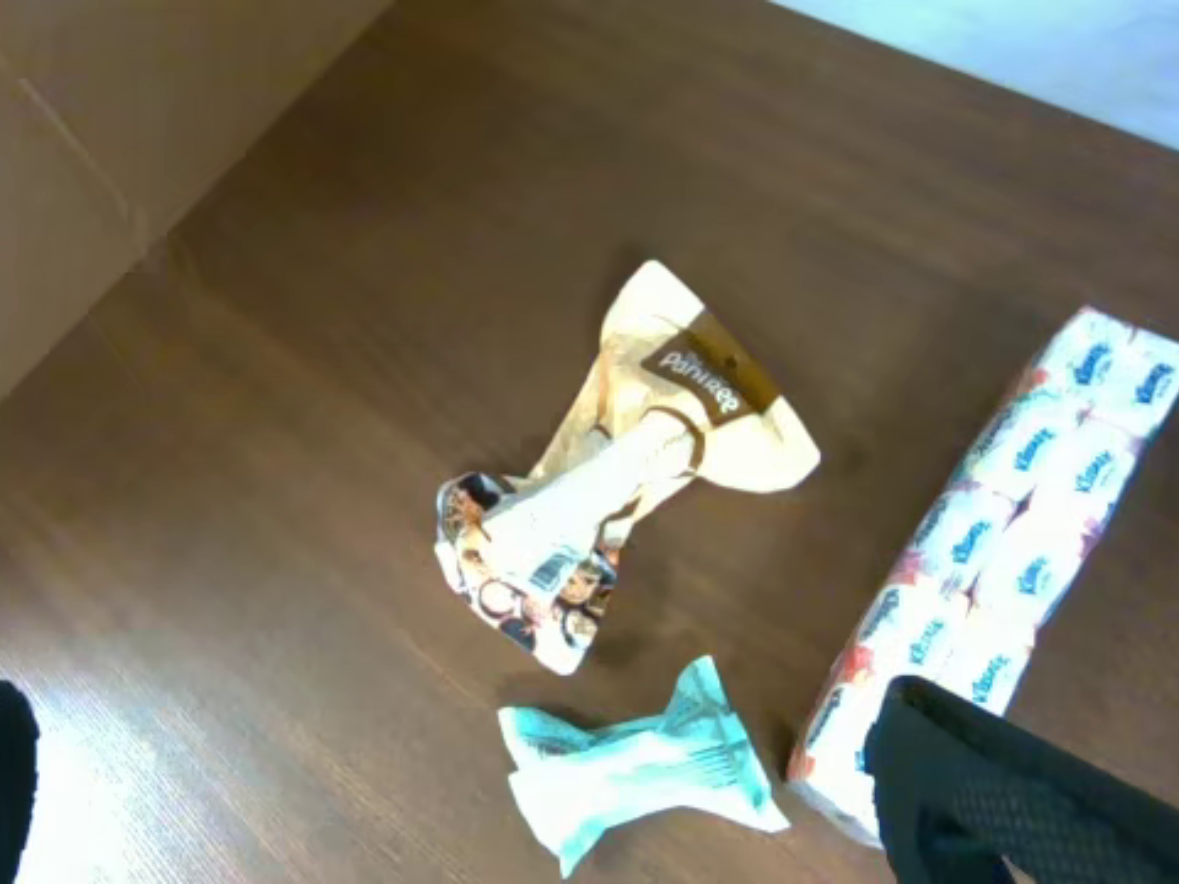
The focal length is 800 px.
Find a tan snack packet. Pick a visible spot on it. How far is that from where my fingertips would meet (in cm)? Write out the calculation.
Where the fingertips would meet: pixel (475, 726), depth: about 9.5 cm
Tan snack packet: pixel (681, 413), depth: about 43.1 cm
Ahead = object depth - fingertip depth = 43.1 - 9.5 = 33.6 cm
Right of the fingertips: about 10.8 cm
Down from the fingertips: about -5.0 cm
Total distance = sqrt(ahead^2 + right^2 + down^2) = sqrt(33.6^2 + 10.8^2 + (-5.0)^2) = 35.6 cm
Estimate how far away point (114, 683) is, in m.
0.47
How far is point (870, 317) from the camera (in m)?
0.48
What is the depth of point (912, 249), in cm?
49.3
